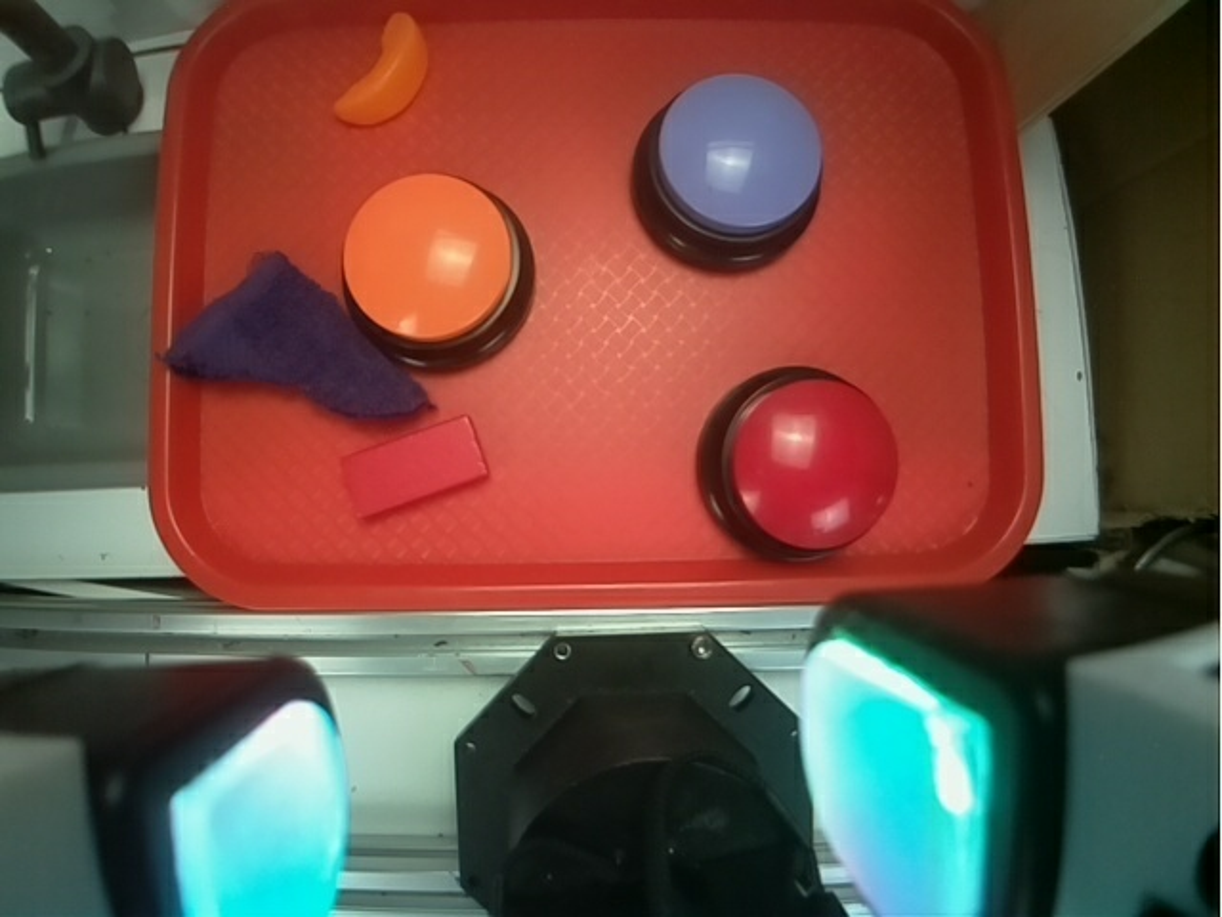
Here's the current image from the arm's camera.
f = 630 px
Q: how wide is the purple button at <739, 148>, more than 7 inches?
A: Nope
Q: Give your best guess for how wide the orange button at <426, 247> is. No need to be exact. Answer in a sentence.
A: The span of the orange button at <426, 247> from edge to edge is 3 inches.
Q: What's the distance from my viewpoint to the orange button at <426, 247>? No need to be exact. Answer in a sentence.
A: The depth at the orange button at <426, 247> is 10 inches.
